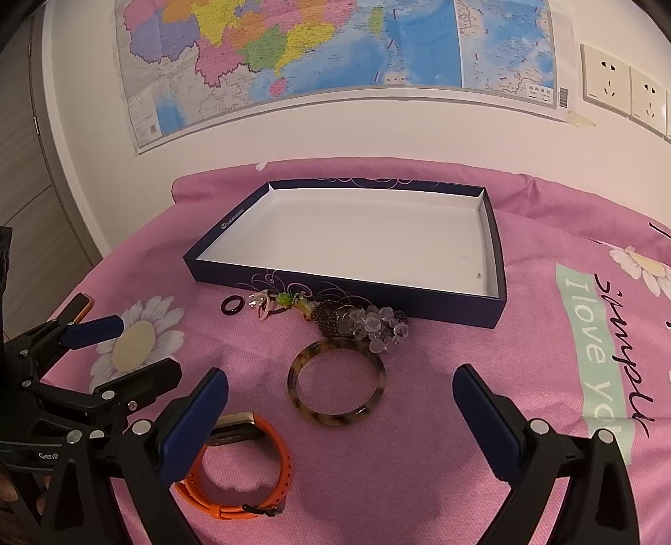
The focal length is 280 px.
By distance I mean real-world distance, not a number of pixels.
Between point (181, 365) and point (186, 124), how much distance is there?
1.722 feet

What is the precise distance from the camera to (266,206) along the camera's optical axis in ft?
1.236

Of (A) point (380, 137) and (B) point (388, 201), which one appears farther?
(A) point (380, 137)

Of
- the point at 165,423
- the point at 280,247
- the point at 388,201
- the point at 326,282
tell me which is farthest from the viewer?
the point at 388,201

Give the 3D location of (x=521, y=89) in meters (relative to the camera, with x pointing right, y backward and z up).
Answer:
(0.237, -0.239, 0.244)

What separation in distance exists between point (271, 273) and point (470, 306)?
15.3 cm

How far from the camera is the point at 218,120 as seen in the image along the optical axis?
0.443 metres

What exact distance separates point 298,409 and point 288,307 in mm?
94

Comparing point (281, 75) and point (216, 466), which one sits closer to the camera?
point (216, 466)

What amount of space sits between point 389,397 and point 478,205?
255 mm

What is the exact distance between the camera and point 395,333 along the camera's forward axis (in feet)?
0.578

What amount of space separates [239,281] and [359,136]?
0.280 m

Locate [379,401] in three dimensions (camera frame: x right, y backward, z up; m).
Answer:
(0.026, -0.150, -0.076)

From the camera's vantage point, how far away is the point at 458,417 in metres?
0.133

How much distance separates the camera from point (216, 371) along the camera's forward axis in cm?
9.9

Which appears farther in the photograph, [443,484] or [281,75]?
[281,75]

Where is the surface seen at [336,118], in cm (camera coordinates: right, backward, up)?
(0.1, -37.4, 23.5)

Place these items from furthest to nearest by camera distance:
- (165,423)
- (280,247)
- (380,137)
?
(380,137) > (280,247) > (165,423)

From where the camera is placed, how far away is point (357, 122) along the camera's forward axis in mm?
367

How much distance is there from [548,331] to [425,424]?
125 mm

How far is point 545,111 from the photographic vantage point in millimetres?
240

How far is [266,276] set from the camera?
8.91 inches

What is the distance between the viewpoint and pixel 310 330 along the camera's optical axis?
20.4cm
